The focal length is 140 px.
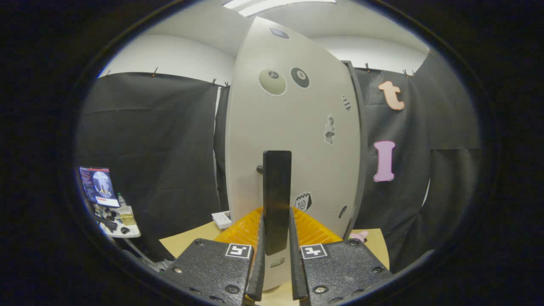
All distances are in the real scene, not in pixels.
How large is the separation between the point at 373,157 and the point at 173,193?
1497mm

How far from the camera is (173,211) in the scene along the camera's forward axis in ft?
2.799

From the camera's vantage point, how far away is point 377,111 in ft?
2.263

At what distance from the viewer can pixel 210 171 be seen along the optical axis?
3.662ft

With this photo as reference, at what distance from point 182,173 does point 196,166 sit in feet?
0.460

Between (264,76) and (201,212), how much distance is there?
50.65 inches

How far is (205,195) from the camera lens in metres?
1.073

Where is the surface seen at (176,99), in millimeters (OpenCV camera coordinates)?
(-822, -557, 831)

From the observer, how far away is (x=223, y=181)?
1.161 metres

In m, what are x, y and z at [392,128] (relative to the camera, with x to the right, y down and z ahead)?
(0.759, -0.224, 0.656)

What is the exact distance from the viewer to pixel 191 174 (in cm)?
99.1

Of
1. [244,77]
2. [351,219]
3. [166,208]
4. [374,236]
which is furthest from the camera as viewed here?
[166,208]

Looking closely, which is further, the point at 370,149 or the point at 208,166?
the point at 208,166

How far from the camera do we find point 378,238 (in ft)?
1.715

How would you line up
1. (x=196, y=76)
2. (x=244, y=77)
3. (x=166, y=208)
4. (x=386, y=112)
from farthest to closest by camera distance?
(x=196, y=76) > (x=166, y=208) > (x=386, y=112) > (x=244, y=77)

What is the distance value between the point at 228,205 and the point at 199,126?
853 mm

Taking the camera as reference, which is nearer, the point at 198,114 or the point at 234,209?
the point at 234,209

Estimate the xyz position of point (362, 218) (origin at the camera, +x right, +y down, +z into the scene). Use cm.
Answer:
(61.7, 49.1, 77.1)

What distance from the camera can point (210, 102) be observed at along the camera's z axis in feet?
3.578

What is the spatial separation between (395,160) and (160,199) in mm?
1757

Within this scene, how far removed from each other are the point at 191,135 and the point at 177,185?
486 mm

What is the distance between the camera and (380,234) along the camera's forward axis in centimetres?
55.6

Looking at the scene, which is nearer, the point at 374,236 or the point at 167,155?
the point at 374,236
